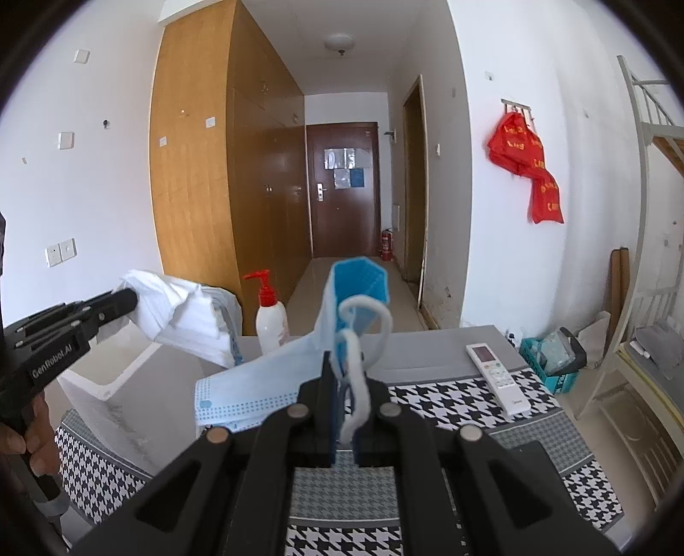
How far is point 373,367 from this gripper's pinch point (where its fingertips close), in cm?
35.4

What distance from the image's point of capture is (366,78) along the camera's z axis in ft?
8.250

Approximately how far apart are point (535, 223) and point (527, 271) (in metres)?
0.297

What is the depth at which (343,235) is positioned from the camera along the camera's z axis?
151.09 inches

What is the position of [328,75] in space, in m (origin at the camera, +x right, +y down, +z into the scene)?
(-0.176, -2.636, 2.388)

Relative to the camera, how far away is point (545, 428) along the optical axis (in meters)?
0.267

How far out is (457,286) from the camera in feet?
4.686

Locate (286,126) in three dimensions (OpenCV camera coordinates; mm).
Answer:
(-592, -1733, 2320)

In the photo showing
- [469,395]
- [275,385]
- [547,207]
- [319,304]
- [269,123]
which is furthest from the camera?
[319,304]

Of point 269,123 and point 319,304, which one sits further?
point 319,304

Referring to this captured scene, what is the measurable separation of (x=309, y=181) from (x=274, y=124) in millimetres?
1639

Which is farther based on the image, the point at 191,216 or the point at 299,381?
the point at 191,216

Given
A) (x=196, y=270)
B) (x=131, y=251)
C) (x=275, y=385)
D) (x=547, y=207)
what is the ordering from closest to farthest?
(x=275, y=385), (x=547, y=207), (x=131, y=251), (x=196, y=270)

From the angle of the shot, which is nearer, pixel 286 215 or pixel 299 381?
pixel 299 381

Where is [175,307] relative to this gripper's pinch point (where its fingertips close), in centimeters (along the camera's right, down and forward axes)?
(-11.5, -2.6, 2.4)

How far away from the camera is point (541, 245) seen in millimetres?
1180

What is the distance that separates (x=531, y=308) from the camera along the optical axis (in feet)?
4.378

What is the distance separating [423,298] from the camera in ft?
7.211

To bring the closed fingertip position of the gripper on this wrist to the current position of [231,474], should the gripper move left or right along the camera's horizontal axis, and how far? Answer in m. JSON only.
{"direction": "left", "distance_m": 0.032}

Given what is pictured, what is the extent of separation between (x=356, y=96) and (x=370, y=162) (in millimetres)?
1086

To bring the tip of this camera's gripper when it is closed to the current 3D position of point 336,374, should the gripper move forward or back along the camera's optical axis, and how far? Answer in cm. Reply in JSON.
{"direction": "back", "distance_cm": 3.2}

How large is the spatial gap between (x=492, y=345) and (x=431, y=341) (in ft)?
0.452

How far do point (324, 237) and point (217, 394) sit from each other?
382.9cm

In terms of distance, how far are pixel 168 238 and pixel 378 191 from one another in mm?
2961

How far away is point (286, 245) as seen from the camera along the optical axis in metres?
2.517

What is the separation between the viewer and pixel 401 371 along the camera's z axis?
17.60 inches

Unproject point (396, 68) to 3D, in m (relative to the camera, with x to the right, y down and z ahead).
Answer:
(0.620, -2.577, 2.169)
